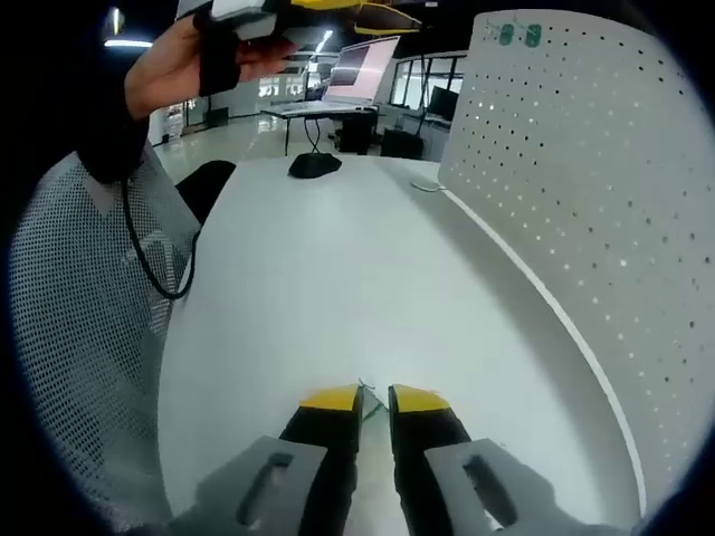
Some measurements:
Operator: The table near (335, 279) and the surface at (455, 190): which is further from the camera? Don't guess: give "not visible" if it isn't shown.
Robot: surface at (455, 190)
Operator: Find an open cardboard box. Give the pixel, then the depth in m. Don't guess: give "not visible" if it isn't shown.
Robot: not visible
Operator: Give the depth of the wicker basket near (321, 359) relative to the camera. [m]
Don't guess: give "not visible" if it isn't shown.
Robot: not visible
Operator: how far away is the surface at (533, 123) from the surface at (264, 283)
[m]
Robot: 0.346
